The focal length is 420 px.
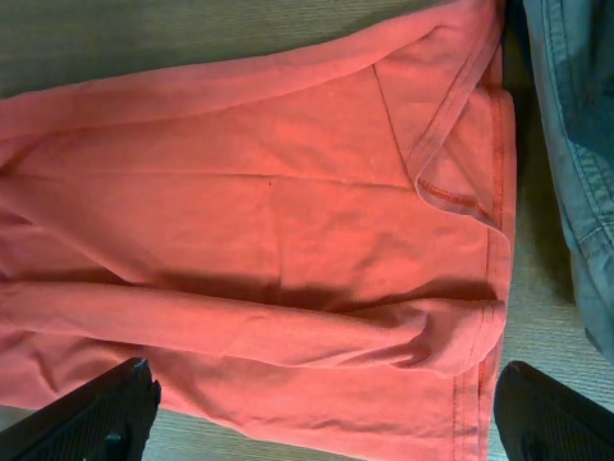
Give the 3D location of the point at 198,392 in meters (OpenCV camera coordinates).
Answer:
(-0.080, 0.120, 0.311)

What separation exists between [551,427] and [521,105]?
0.258 metres

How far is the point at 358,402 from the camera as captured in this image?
285 mm

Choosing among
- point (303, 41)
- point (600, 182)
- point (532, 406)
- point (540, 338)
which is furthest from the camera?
point (303, 41)

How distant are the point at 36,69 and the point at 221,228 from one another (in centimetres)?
21.5

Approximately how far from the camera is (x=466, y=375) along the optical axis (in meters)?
0.270

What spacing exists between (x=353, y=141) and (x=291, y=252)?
92mm

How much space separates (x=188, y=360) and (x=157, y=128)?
180 mm

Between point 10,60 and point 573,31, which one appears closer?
point 573,31

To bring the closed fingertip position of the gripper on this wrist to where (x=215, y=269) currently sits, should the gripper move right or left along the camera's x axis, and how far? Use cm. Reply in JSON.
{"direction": "left", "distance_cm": 7.2}

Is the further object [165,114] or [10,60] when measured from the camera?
[10,60]

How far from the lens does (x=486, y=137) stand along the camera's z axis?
276 mm

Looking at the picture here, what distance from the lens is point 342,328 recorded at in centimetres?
27.9

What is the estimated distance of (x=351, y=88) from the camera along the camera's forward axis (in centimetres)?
29.9

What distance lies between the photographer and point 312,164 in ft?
0.993

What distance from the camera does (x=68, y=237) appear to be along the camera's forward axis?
1.121 feet

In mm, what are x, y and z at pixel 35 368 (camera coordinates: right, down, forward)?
(-215, 109, 337)

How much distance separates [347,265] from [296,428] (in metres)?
0.121

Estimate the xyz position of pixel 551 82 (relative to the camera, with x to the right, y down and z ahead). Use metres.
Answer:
(0.131, -0.079, 0.214)

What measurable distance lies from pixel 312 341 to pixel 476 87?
0.679 feet

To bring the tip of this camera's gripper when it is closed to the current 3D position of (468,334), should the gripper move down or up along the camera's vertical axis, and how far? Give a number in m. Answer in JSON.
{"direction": "down", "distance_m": 0.032}

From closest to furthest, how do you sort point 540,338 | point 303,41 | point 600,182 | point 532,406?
1. point 532,406
2. point 600,182
3. point 540,338
4. point 303,41

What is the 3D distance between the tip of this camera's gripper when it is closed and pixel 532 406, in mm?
43

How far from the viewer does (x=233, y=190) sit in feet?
1.032

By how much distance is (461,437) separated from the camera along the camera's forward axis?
0.269 metres

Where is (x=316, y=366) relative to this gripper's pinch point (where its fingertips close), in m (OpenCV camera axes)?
(0.003, 0.060, 0.193)

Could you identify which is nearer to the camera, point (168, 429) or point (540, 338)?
point (540, 338)
